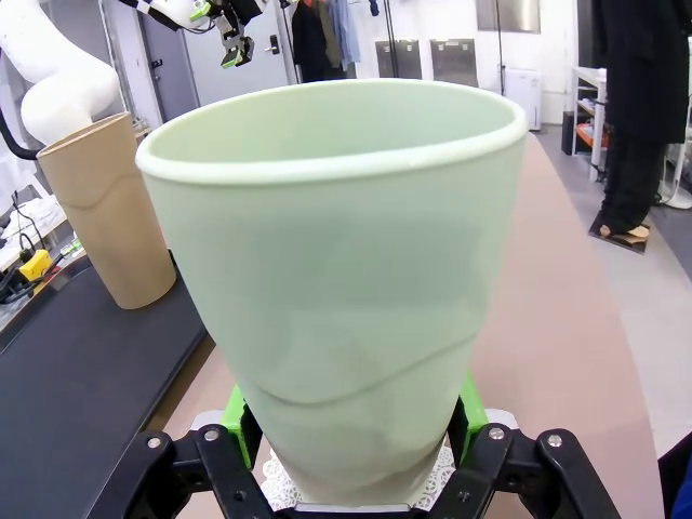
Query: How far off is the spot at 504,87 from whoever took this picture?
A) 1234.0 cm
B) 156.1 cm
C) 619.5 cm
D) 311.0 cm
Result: D)
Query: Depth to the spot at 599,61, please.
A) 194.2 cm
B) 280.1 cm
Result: B)
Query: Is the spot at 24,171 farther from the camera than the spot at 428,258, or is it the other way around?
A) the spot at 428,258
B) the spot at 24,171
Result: B)
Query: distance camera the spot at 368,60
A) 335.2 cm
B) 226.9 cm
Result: A)
